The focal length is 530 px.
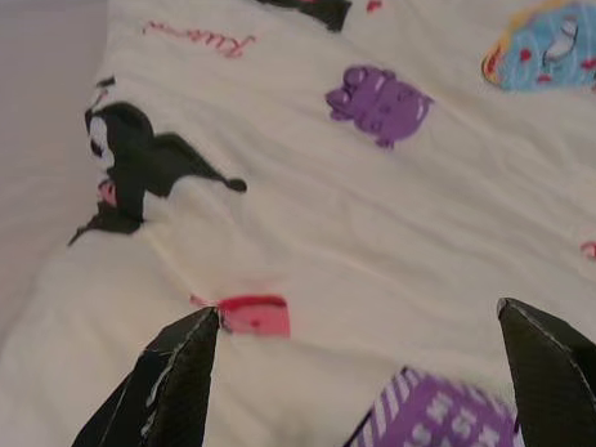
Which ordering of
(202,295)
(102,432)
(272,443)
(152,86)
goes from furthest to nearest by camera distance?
1. (152,86)
2. (202,295)
3. (272,443)
4. (102,432)

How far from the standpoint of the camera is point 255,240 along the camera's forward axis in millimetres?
378

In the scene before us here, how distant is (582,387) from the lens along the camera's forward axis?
78mm

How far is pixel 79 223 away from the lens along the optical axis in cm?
52.6

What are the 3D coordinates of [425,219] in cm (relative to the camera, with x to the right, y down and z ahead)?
(9.1, -0.3, 37.5)

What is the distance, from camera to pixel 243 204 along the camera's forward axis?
0.397m

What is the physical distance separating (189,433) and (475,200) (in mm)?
335

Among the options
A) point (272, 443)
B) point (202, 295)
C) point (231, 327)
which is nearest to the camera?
point (272, 443)

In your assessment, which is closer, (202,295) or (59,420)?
(59,420)

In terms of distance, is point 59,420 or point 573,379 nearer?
point 573,379

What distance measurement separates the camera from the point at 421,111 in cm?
47.2

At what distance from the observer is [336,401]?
26.5 centimetres

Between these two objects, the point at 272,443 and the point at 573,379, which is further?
the point at 272,443

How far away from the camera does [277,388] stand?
27.2cm

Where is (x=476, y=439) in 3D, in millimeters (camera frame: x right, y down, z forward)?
(88, 106, 253)

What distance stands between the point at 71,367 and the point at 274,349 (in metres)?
0.110

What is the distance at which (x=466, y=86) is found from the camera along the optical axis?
1.599ft

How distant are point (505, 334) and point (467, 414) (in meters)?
0.168

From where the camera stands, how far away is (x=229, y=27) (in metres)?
0.618

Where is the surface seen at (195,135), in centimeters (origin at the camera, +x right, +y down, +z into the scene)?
(-8.5, -7.3, 44.8)

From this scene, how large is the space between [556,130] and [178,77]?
35.6 cm

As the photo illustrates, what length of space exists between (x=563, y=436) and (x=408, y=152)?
0.376 meters

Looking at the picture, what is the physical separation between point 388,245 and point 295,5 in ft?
1.328
